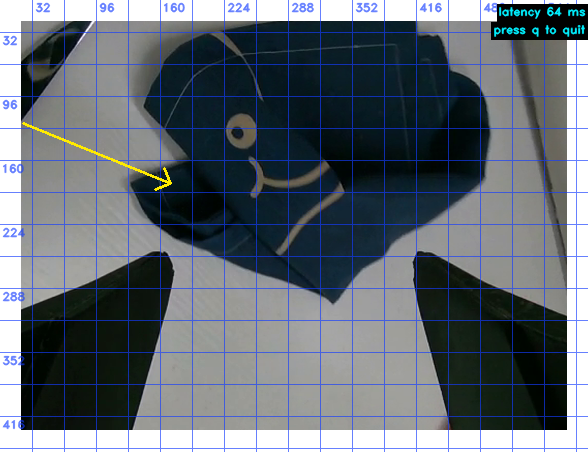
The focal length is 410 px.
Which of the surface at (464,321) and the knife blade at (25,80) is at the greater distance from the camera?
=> The knife blade at (25,80)
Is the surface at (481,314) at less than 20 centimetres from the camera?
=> Yes
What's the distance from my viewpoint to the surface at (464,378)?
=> Roughly 10.4 centimetres
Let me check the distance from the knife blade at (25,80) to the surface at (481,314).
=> Roughly 24.2 centimetres
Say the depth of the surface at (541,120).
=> Roughly 43.9 centimetres
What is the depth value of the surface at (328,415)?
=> Roughly 43.3 centimetres
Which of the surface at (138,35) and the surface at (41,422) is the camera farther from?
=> The surface at (138,35)
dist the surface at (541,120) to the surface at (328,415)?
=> Roughly 40.1 centimetres
